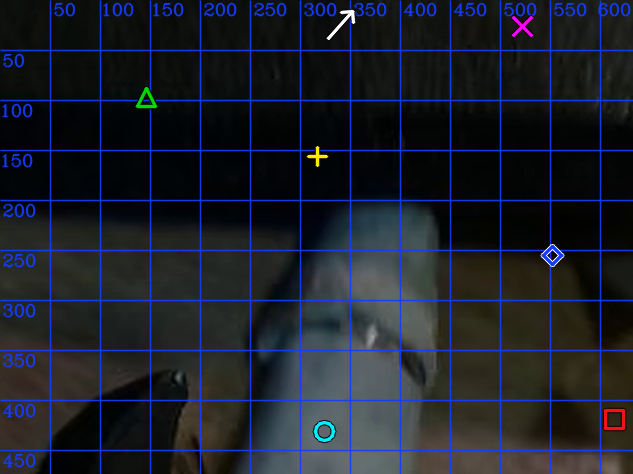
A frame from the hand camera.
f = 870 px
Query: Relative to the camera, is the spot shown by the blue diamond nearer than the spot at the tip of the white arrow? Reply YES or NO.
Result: NO
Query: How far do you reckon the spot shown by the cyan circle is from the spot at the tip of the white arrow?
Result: around 2.4 in
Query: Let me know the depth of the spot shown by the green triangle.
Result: around 4.6 in
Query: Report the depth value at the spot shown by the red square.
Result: around 5.2 in
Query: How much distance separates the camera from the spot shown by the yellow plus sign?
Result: around 4.8 in
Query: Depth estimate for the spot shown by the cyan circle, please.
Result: around 4.2 in
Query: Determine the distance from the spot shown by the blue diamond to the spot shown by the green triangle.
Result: around 3.0 in
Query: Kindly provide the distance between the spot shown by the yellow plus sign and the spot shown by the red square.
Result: around 2.4 in
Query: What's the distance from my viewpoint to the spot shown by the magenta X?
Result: around 5.0 in
